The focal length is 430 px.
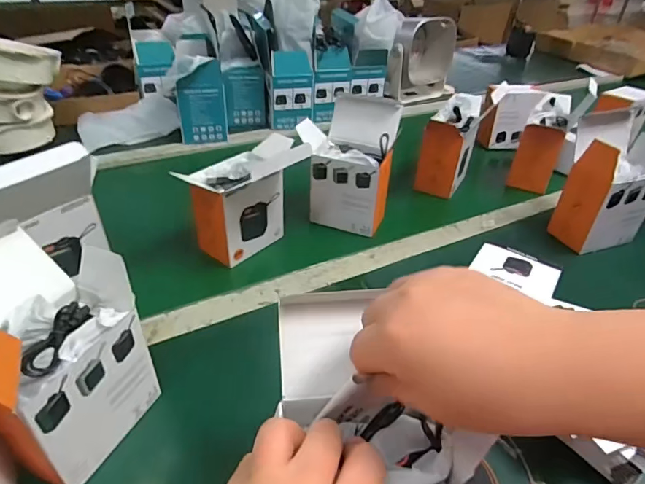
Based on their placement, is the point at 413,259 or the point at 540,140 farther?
the point at 540,140

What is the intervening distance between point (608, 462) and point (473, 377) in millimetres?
244

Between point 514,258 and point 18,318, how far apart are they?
54.0 cm

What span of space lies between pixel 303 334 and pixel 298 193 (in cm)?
36.2

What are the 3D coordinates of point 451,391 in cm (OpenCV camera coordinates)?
(5.6, 6.5, 18.7)

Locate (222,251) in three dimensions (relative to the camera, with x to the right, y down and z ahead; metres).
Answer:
(-0.123, 0.011, 0.533)

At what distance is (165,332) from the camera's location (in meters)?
0.45

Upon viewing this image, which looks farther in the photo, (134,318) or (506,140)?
(506,140)

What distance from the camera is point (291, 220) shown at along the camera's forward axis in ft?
2.06

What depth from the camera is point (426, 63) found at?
1098 mm

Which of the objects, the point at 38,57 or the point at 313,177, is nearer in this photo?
the point at 313,177

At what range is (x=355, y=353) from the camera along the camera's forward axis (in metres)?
0.22

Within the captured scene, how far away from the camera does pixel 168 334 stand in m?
0.45

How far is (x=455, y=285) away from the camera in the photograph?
0.20m

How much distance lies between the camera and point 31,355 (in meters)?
0.29

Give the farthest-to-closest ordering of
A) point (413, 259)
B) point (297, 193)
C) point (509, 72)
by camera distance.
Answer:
point (509, 72) → point (297, 193) → point (413, 259)

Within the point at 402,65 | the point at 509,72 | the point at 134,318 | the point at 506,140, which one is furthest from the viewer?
the point at 509,72

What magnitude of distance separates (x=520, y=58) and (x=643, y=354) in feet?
5.17

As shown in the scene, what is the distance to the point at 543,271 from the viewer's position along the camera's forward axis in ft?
1.81

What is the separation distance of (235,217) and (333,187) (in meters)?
0.15

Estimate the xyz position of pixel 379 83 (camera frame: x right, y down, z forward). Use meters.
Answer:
(0.122, -0.344, 0.933)

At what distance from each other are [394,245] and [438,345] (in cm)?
41.0

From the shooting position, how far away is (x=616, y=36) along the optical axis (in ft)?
5.45
